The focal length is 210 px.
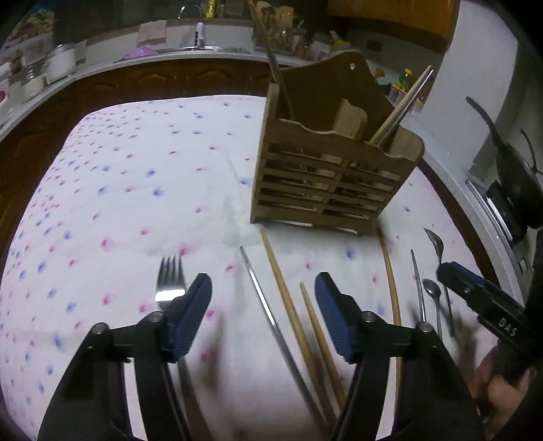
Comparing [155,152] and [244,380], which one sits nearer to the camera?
[244,380]

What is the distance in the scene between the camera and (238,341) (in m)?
0.145

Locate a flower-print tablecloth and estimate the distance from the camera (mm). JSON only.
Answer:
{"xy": [136, 190], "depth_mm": 219}

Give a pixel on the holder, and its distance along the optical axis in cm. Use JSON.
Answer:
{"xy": [326, 183], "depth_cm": 17.7}

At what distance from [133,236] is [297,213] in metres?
0.169

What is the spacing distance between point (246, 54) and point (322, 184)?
3.688 feet

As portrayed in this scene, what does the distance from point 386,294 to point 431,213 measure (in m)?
0.240

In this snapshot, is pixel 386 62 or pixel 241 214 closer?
pixel 241 214

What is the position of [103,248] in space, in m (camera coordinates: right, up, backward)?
(-0.159, -0.025, -0.166)

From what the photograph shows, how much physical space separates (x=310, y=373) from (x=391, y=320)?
0.343 feet

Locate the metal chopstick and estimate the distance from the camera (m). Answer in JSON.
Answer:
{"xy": [268, 312], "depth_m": 0.164}

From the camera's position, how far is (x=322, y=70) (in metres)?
0.150

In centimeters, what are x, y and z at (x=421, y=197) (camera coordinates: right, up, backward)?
(31.9, 5.0, -32.7)

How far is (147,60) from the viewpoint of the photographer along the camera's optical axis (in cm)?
72.5

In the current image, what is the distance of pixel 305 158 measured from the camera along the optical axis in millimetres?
159

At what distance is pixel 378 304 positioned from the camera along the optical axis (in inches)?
7.17

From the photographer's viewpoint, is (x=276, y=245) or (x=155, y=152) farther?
(x=155, y=152)

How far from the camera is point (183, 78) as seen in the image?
34.59 inches

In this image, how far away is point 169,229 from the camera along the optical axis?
19.6cm

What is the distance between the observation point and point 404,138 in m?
0.163

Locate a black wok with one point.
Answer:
(512, 176)
